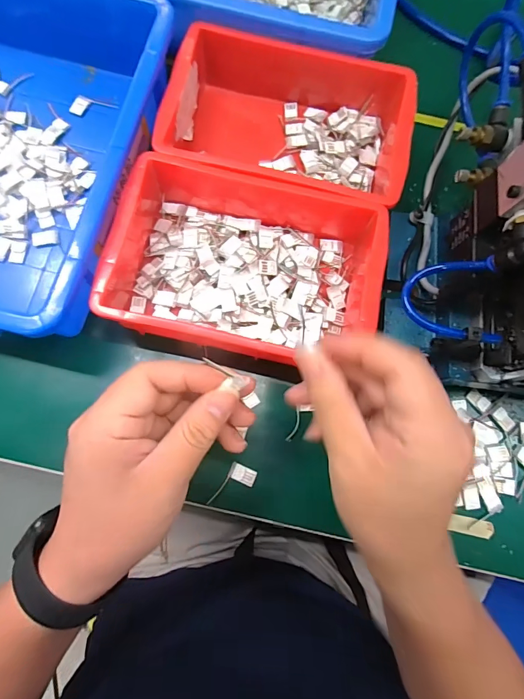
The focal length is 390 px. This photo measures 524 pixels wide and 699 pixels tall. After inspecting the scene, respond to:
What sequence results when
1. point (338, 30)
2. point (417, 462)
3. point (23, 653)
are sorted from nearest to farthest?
point (417, 462) < point (23, 653) < point (338, 30)

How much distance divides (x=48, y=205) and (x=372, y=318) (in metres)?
0.279

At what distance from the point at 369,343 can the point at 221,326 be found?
0.146 metres

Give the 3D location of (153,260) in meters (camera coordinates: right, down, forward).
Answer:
(-0.092, -0.075, 0.319)

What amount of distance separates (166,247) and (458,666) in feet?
1.126

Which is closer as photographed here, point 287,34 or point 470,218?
point 470,218

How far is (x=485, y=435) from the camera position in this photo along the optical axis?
31.8 cm

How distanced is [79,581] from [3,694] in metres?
0.122

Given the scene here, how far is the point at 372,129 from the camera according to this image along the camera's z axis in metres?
0.349

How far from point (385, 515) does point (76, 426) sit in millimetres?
159

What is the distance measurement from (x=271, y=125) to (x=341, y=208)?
0.104 metres

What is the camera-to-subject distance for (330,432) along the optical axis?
20.5 centimetres

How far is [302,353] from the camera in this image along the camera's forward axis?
0.211 m

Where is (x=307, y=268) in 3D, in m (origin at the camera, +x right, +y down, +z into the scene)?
(0.037, -0.068, 0.323)

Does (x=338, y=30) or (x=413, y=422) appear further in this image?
(x=338, y=30)

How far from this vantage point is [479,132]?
28.8 cm

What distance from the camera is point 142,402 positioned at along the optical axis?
0.200m

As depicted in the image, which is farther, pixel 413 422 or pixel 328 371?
pixel 328 371

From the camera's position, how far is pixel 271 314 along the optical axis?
312 millimetres

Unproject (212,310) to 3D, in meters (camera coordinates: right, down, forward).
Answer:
(-0.041, -0.033, 0.314)

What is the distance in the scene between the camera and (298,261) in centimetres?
32.7

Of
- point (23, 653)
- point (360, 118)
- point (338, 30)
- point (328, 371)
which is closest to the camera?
point (328, 371)

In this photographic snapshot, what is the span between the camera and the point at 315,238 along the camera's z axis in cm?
33.7
